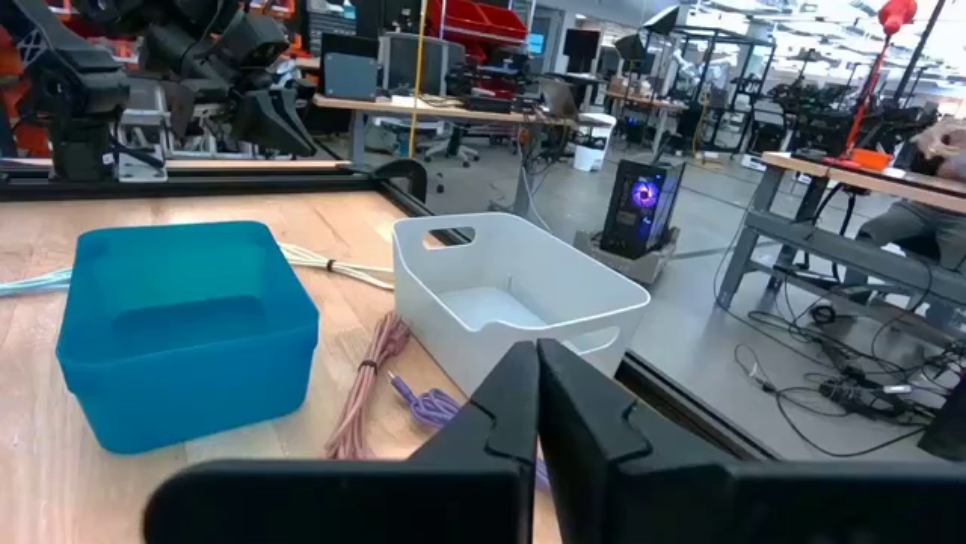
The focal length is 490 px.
Prompt: Test item: indicate whether the blue bin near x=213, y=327 is located left or right of the gripper.
Response: Left

Prompt: Question for the scene: gripper goes 40 centimetres ahead in its facing direction — is the blue bin still beyond it? (Y/N)
Response: N

